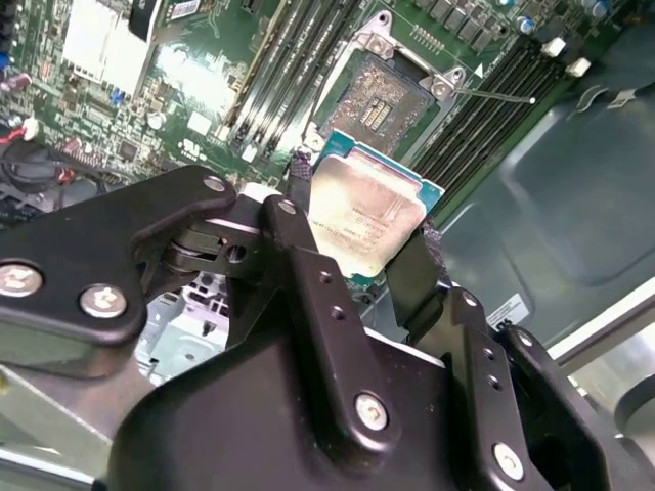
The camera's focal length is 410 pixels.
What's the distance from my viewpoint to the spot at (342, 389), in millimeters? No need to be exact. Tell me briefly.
It's 62 millimeters away.

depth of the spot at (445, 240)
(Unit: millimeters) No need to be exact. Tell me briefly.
About 298 millimeters.

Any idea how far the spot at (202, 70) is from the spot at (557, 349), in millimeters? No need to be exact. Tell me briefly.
Somewhere around 244 millimeters.

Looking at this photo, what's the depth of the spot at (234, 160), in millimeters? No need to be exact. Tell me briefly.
The depth is 284 millimeters.

